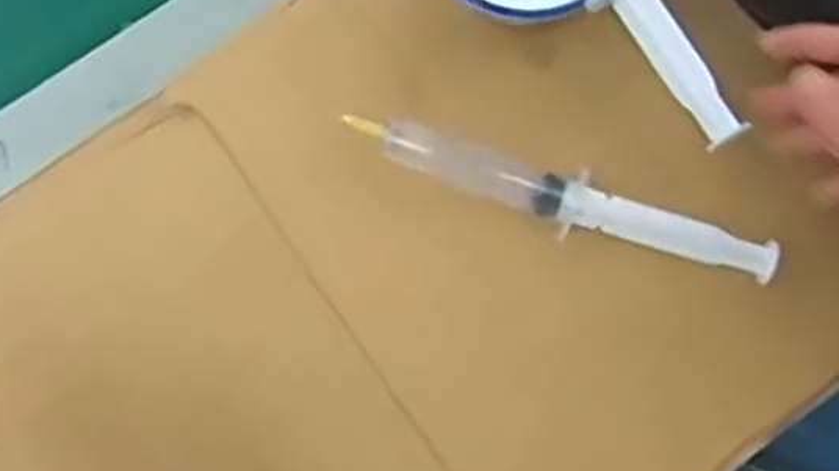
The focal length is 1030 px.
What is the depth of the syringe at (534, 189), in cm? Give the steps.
Edge pixels: (344, 123), (781, 261)
Real span ≈ 21.1 cm
Span in pixels = √((781 − 344)² + (261 − 123)²) = 458 px
Distance = focal length × real span / span in pixels = 1030 × 21.1 / 458 = 47.5 cm
